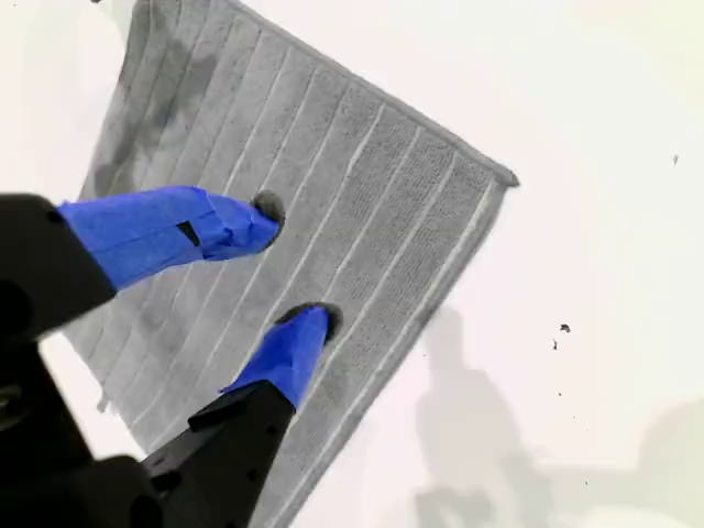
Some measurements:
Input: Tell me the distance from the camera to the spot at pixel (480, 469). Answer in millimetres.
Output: 228
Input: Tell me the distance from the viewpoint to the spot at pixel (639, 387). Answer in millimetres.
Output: 198
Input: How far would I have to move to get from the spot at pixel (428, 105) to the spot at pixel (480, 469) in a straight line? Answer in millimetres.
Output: 175
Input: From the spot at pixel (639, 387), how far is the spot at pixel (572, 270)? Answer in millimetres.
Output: 53
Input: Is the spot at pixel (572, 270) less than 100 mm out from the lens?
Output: No
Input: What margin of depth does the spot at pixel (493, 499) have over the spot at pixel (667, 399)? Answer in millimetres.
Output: 32
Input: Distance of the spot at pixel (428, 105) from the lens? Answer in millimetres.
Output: 247
